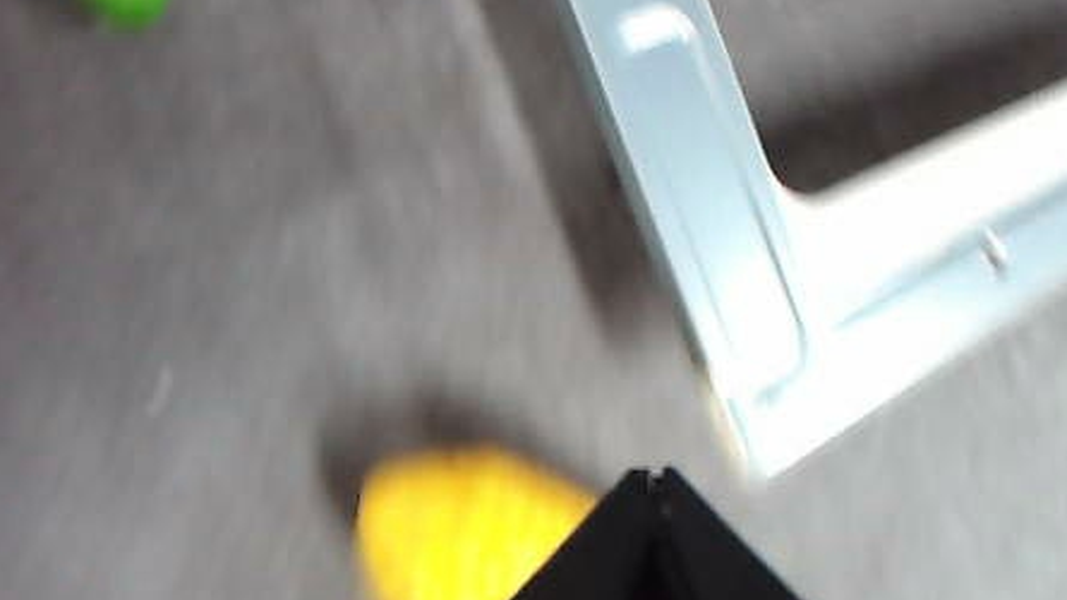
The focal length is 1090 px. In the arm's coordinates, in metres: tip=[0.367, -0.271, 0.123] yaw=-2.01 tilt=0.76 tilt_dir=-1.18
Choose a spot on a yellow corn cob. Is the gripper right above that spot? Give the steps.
Yellow corn cob: pixel (456, 538)
Where the gripper would land: (417, 524)
Error right in the image ≈ 0.006 m
Error up in the image ≈ -0.003 m
Image right, in the arm's axes = (cos(yaw), sin(yaw)) = (cos(-2.01), sin(-2.01)) = (-0.425, -0.905)
Image up, in the arm's axes = (-sin(yaw), cos(yaw)) = (0.905, -0.425)
Move = error right × image right + error up × image up = 0.006 × (-0.425, -0.905) + (-0.003) × (0.905, -0.425) = (-0.005, -0.004) m
New position = tip + move = (0.367, -0.271) + (-0.005, -0.004) = (0.362, -0.275) m
Distance to move = √((-0.005)² + (-0.004)²) = 0.006 m
Lined up (within 0.02 m)? 0.006 < 0.02, so yes
